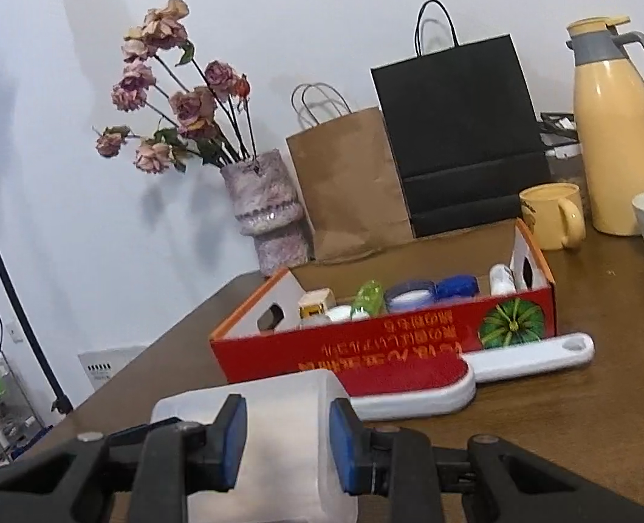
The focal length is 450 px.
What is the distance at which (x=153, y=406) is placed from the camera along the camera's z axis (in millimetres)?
498

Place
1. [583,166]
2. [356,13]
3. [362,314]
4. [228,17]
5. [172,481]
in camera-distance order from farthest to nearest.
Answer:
[228,17] → [356,13] → [583,166] → [362,314] → [172,481]

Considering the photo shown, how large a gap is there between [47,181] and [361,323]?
1.205 metres

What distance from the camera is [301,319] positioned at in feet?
1.775

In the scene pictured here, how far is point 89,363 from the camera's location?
53.96 inches

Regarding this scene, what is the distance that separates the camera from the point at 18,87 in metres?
1.097

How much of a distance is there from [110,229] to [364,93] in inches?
30.29

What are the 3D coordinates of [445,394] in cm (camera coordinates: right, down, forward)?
(9.4, 9.9, 32.4)

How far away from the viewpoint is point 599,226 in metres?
0.590

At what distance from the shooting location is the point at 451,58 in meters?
0.673

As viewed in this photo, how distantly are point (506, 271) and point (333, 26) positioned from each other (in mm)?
596

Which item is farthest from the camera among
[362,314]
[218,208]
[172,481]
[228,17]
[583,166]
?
[218,208]

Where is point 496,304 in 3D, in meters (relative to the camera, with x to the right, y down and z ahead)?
(0.142, 0.032, 0.346)

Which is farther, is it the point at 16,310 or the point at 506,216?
the point at 16,310

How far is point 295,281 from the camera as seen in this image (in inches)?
25.28

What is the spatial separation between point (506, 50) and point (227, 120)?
0.542m

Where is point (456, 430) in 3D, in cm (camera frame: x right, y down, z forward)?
(10.2, 12.3, 30.9)

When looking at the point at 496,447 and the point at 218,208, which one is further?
the point at 218,208

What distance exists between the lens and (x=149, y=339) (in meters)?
1.245

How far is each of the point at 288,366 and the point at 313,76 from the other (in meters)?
0.643

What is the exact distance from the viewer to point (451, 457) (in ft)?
0.291

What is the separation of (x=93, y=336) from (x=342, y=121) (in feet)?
3.473
